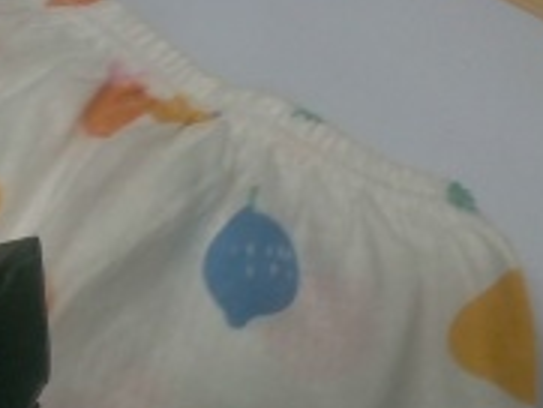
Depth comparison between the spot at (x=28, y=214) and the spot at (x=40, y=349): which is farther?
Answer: The spot at (x=28, y=214).
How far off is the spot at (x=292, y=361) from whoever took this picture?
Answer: 16.2 centimetres.
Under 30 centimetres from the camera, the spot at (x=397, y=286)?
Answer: Yes.
